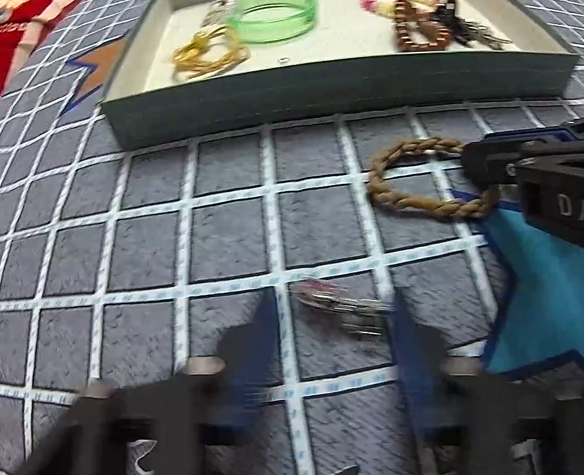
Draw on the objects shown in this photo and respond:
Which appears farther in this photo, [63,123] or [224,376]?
[63,123]

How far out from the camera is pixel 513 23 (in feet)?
0.690

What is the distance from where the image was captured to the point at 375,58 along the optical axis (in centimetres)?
15.3

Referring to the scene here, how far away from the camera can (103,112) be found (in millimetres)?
158

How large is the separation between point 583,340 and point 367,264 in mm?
96

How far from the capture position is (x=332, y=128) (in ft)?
0.578

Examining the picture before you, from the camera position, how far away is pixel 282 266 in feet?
0.455

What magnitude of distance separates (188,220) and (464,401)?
0.128 m

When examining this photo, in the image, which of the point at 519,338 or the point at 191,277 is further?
the point at 191,277

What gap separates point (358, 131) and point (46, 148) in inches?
7.88

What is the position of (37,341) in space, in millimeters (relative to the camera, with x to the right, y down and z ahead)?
(-115, 49, 129)

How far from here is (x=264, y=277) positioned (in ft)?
0.449

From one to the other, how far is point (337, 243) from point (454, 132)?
0.294ft

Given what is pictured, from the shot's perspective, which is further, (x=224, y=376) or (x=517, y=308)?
(x=517, y=308)

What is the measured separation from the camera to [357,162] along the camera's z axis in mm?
162

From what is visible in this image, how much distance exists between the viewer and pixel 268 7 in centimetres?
25.6

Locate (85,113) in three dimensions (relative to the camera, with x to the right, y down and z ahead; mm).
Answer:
(-145, -80, 211)
